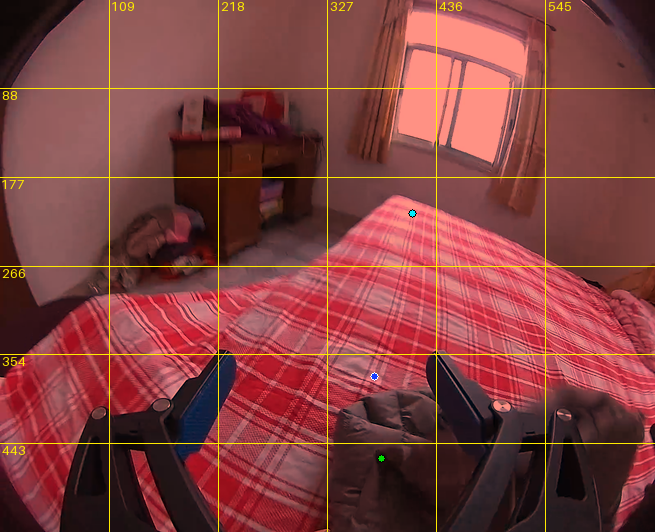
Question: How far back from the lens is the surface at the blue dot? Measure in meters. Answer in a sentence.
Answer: Its depth is about 0.335 m.

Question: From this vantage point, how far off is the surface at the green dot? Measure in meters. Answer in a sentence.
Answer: I'd say 0.192 m.

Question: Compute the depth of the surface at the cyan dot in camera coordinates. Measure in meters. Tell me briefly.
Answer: 1.053 m, roughly.

